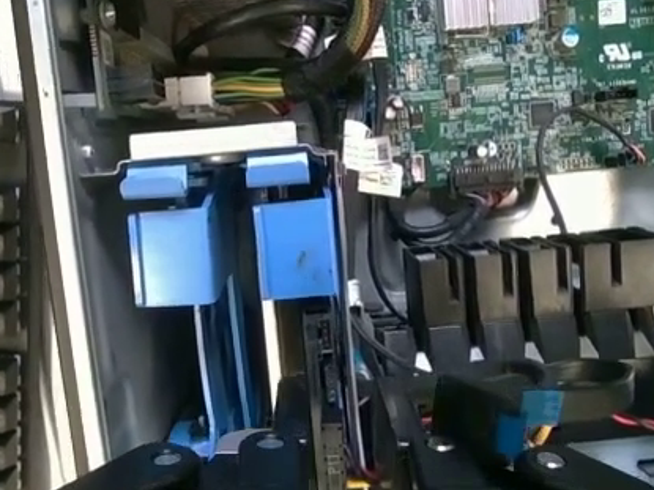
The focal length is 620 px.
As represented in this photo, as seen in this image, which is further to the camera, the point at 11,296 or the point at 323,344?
the point at 11,296

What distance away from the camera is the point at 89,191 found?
6.35 inches

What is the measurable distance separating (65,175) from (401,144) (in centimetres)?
18.5

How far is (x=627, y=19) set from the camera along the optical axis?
11.66 inches

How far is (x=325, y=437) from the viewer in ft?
0.601

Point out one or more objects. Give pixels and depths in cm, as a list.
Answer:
- blue plastic carriers (178, 259): 16.6 cm
- disk (325, 413): 18.3 cm

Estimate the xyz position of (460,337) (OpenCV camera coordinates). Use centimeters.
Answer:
(5.0, 3.5, 23.8)

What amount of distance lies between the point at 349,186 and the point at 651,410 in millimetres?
140

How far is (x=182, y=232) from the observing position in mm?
165

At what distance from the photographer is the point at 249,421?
0.218 m

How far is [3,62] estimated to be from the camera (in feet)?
1.012

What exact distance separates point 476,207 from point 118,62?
18.4 centimetres

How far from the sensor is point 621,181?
0.320 m

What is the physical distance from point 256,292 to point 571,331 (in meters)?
0.120

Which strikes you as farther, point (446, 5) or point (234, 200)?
point (446, 5)

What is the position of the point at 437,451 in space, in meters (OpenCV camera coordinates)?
(0.018, 0.035, 0.107)

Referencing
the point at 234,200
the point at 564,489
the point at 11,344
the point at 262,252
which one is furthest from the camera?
the point at 11,344

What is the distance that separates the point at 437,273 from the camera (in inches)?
9.29
